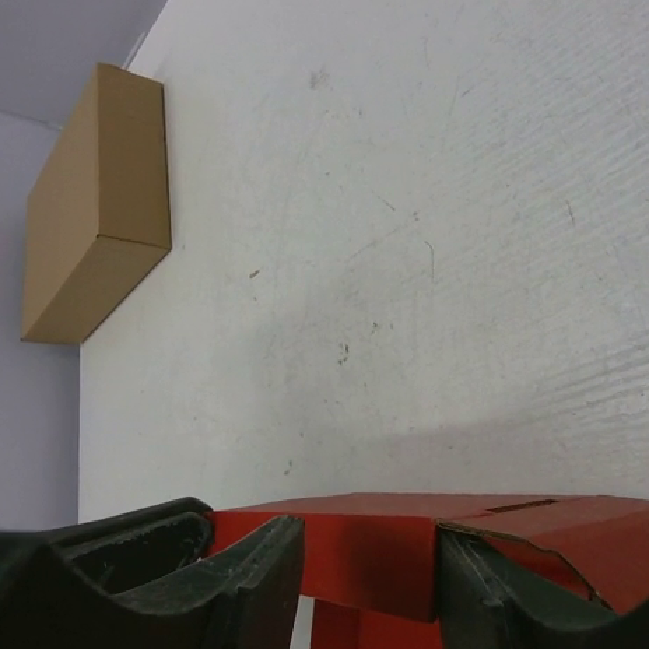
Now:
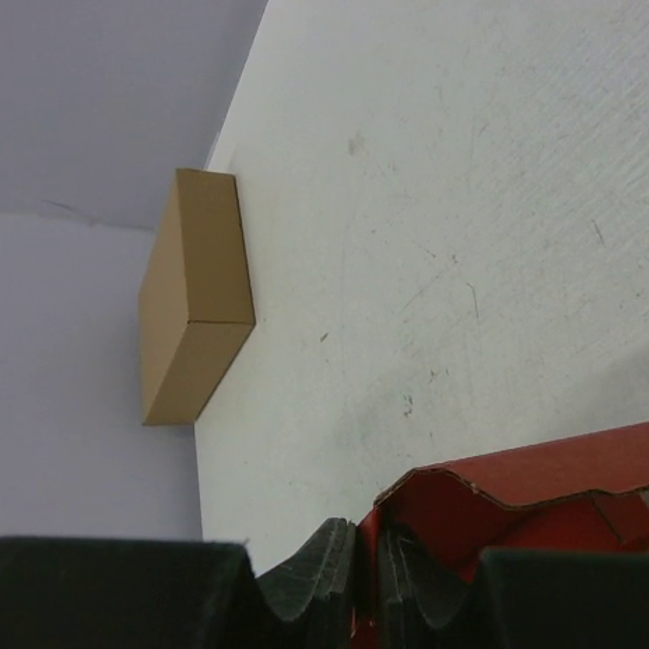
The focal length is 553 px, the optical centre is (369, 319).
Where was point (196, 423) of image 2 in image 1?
[83, 345]
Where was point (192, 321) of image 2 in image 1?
[101, 235]
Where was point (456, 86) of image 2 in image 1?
[444, 41]
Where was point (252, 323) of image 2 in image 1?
[167, 248]
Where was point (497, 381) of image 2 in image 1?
[444, 341]
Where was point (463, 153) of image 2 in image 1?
[441, 111]
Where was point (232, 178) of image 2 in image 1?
[160, 86]
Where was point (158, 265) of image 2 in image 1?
[61, 167]
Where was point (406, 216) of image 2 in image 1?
[367, 164]
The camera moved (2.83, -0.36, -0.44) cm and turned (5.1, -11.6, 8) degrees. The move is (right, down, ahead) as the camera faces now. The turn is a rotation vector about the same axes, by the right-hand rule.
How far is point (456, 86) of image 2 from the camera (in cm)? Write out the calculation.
In image 1: (444, 41)
Lens distortion: small
Without the rotation = (444, 41) rotated by (-5.1, 11.6, -8) degrees = (520, 75)
Disparity in x = 520 - 456 = 64 px
Pixels from centre = 520 - 369 = 151 px
Depth = (focal length * move right - pixels from centre * move ahead) / disparity = (553 * 2.83 - 151 * (-0.44)) / 64 = (1564.99 - (-66.44)) / 64 = 1631.43 / 64 = 25.5 cm
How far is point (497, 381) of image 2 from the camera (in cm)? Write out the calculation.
In image 1: (444, 341)
Lens distortion: small
Without the rotation = (444, 341) rotated by (-5.1, 11.6, -8) degrees = (570, 374)
Disparity in x = 570 - 497 = 73 px
Pixels from centre = 570 - 369 = 201 px
Depth = (focal length * move right - pixels from centre * move ahead) / disparity = (553 * 2.83 - 201 * (-0.44)) / 73 = (1564.99 - (-88.44)) / 73 = 1653.43 / 73 = 22.6 cm
